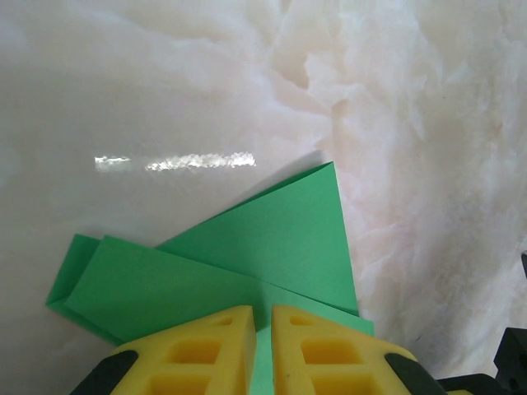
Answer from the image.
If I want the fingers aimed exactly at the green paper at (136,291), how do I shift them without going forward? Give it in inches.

left by 1, then up by 1

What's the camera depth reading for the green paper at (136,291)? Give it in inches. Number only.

3

